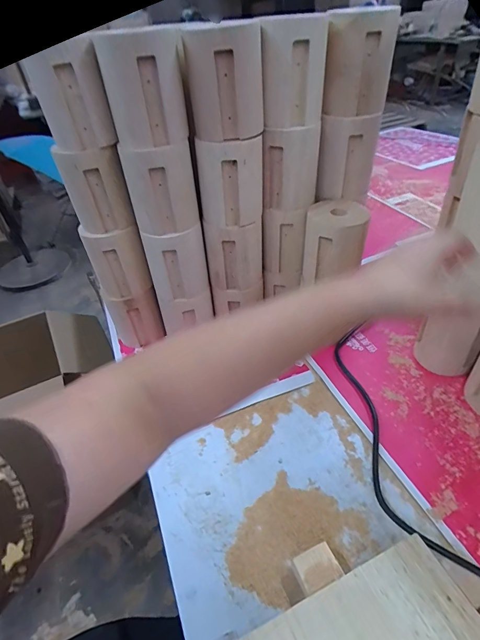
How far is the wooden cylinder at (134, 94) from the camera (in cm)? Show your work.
Endpoints: (135, 28), (148, 147)
Real size ≈ 12.5 cm
Size in the image = √((148 − 135)² + (147 − 28)²) = 120 px
Focal length ≈ 370 px
Distance from the camera = focal length × real size ÷ size in the image = 370 × 12.5 ÷ 120 = 38.5 cm
